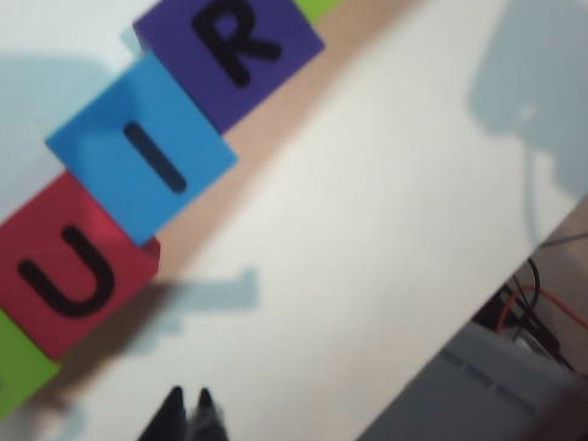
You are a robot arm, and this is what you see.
the blue block at column 142, row 148 grasp width: 0.049 meters.
the red block at column 59, row 267 - width: 0.050 meters.
distance between the red block at column 59, row 267 and the blue block at column 142, row 148: 0.053 meters.
